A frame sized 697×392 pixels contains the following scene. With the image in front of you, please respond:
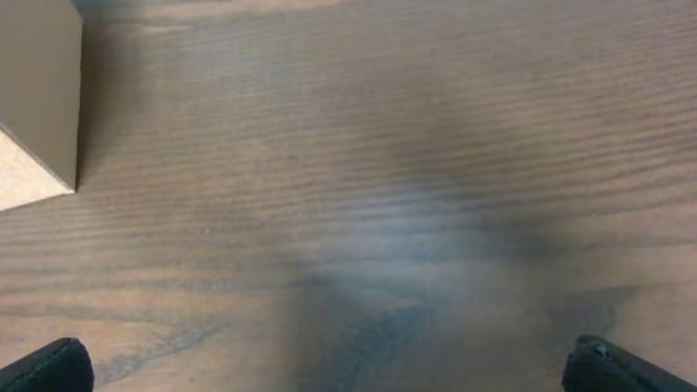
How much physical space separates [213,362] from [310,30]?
0.601ft

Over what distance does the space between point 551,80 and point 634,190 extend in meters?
0.067

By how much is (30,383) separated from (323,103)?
19.3cm

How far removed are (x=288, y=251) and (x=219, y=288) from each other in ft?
0.108

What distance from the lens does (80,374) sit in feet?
0.295

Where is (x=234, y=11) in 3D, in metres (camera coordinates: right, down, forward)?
(-0.068, -0.111, 0.289)

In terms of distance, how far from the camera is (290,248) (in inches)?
8.20

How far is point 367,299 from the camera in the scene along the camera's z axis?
0.195m

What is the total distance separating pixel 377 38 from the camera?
26.7cm

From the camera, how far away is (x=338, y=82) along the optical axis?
0.254 m

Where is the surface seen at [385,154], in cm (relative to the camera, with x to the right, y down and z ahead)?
(1.7, -1.9, 22.9)

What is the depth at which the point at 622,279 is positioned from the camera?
191mm

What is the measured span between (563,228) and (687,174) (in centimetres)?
6.0

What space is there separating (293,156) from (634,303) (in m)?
0.152

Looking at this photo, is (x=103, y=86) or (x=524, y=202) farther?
(x=103, y=86)

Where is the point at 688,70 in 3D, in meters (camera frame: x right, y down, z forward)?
(0.161, -0.060, 0.239)

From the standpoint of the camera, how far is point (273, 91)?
0.254 m

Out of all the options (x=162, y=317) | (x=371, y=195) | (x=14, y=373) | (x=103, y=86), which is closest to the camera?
(x=14, y=373)

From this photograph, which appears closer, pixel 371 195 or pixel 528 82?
pixel 371 195

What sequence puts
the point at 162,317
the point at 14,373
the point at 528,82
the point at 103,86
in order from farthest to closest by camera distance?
the point at 103,86 → the point at 528,82 → the point at 162,317 → the point at 14,373

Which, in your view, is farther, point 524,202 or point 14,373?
point 524,202

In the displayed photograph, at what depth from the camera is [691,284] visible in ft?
0.618

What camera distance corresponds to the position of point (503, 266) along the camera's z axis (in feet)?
0.648
